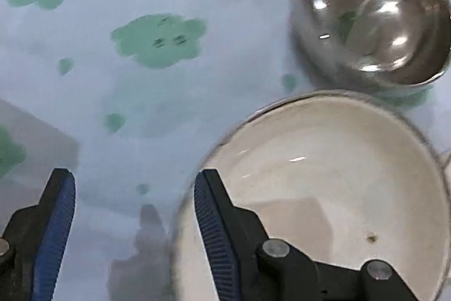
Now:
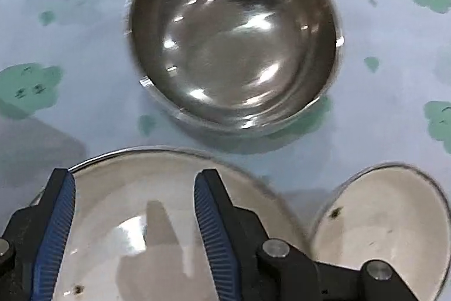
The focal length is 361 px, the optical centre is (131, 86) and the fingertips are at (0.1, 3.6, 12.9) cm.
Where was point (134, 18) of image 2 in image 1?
out of view
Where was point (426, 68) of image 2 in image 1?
out of view
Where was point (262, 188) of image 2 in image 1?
[418, 135]
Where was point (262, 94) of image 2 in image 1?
[390, 62]
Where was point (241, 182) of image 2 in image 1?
[400, 128]
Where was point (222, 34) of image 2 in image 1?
[362, 6]
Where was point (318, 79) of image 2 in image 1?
[440, 55]
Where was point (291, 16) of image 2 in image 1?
out of view
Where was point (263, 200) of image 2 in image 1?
[417, 146]
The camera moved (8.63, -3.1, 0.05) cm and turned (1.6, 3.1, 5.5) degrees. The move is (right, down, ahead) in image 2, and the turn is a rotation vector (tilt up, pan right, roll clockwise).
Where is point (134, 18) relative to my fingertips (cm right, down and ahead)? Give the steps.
In image 1: out of view, so can't triangulate
Depth ~ 20.7 cm
Right of the camera = (x - centre x) * depth / focal length = (134 - 131) * 20.7 / 361 = 0.2 cm
Down from the camera = (y - centre y) * depth / focal length = (18 - 86) * 20.7 / 361 = -3.9 cm
From the fingertips = (right, down, depth) - fingertips = (0.2, -3.9, 20.7) - (0.1, 3.6, 12.9) = (0.1, -7.5, 7.8) cm
Between the fingers? no
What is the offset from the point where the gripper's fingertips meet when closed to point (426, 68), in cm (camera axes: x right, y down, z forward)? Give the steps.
In image 1: out of view, so can't triangulate
Depth ~ 21.8 cm
Right of the camera ~ 23.7 cm
Down from the camera ~ -1.4 cm
From the fingertips = (right, down, depth) - fingertips = (23.7, -1.4, 21.8) - (0.1, 3.6, 12.9) = (23.6, -5.0, 8.9) cm
Between the fingers? no
